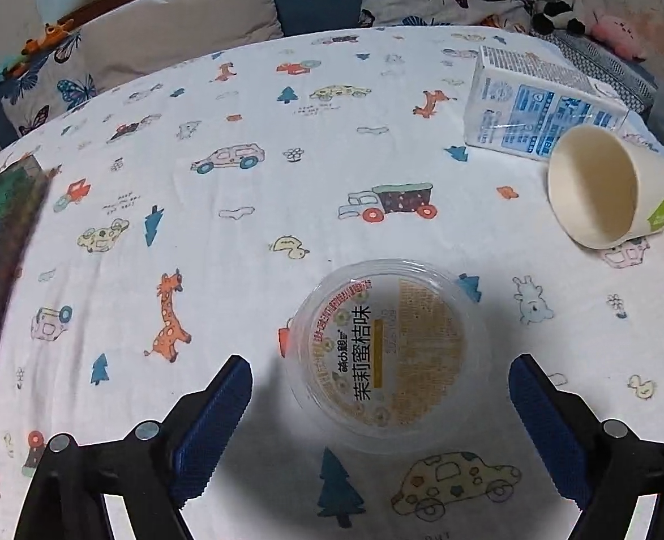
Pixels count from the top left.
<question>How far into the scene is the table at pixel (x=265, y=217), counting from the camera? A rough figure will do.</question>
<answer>Around 0.19 m.</answer>
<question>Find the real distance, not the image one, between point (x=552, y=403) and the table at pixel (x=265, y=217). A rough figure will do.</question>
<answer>Around 0.17 m.</answer>
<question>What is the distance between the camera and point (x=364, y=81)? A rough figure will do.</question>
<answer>Around 0.28 m.</answer>
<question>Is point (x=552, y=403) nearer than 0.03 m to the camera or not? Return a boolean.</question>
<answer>False</answer>
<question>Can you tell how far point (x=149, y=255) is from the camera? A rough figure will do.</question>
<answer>Around 0.19 m.</answer>
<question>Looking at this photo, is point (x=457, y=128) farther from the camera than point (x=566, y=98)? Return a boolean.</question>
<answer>True</answer>
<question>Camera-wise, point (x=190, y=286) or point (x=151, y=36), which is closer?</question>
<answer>Point (x=190, y=286).</answer>
